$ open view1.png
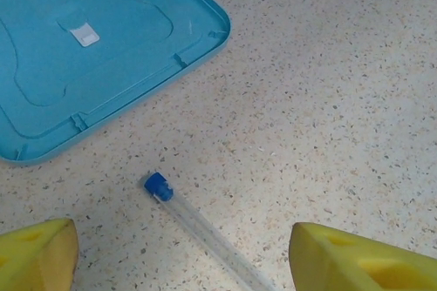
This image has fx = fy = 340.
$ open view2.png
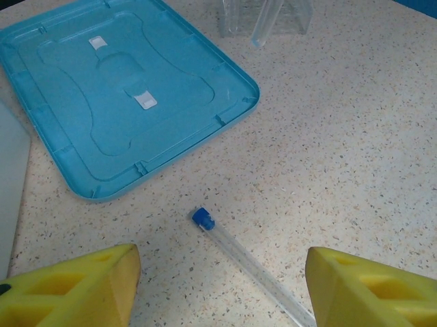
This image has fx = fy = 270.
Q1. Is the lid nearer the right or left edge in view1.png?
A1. Left

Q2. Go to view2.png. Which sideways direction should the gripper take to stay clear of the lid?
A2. Right

